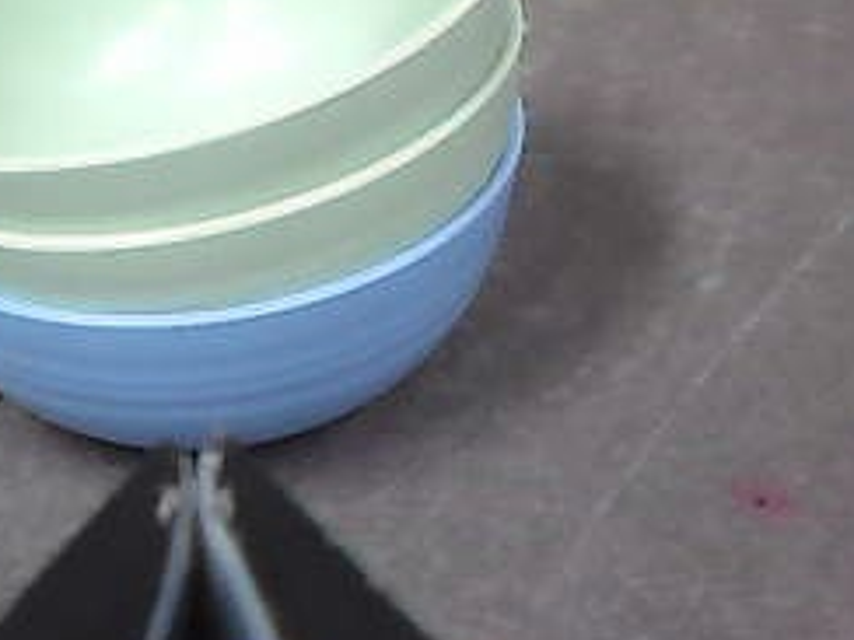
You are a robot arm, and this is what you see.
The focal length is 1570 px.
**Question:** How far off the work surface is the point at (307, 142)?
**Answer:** Approx. 8.3 centimeters

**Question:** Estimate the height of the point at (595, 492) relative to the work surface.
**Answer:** Approx. 0.0 centimeters

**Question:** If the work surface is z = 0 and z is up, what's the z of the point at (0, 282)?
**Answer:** Approx. 5.7 centimeters

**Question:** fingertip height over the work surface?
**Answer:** Approx. 12.6 centimeters

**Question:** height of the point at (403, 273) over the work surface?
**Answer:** Approx. 5.0 centimeters

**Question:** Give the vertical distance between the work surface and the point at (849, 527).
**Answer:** Approx. 0.0 centimeters

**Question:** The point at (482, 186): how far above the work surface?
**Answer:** Approx. 5.5 centimeters

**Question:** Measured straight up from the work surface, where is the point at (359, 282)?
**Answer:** Approx. 5.2 centimeters

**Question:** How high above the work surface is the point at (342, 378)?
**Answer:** Approx. 2.9 centimeters

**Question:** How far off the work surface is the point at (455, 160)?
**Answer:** Approx. 6.7 centimeters

